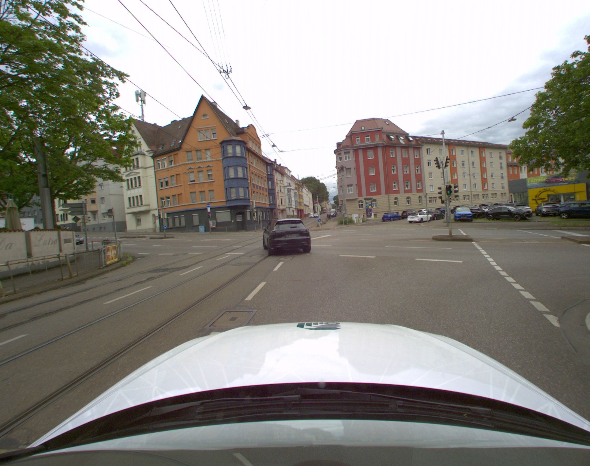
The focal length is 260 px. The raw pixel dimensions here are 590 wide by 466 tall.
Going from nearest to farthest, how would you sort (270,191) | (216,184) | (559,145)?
(559,145), (216,184), (270,191)

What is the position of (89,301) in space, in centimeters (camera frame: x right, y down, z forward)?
(-493, 162, 687)

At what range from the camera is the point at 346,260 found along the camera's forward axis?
381 inches

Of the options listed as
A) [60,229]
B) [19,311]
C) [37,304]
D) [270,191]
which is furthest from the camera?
[270,191]

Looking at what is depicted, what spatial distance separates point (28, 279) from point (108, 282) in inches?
182

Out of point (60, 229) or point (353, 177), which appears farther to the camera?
point (353, 177)

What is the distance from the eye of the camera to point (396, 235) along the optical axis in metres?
18.3

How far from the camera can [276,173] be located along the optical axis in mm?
68987

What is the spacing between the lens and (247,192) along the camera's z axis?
43905 mm

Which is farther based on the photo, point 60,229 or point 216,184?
point 216,184

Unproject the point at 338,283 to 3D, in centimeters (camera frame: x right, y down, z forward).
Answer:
(109, 123, 656)

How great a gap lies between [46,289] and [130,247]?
1707cm

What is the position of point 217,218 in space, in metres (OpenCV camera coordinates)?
(-12.46, -2.49, 44.05)

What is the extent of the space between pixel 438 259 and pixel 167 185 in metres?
47.0

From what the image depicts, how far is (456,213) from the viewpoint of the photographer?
1121 inches

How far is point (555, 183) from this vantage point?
3074 centimetres

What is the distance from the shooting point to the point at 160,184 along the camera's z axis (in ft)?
159

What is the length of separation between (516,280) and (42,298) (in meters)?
12.1

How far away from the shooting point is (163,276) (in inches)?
365

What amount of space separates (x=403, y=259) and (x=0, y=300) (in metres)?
11.7

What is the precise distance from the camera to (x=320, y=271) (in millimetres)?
7970

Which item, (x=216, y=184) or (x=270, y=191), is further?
(x=270, y=191)

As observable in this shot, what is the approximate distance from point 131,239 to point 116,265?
2025 cm
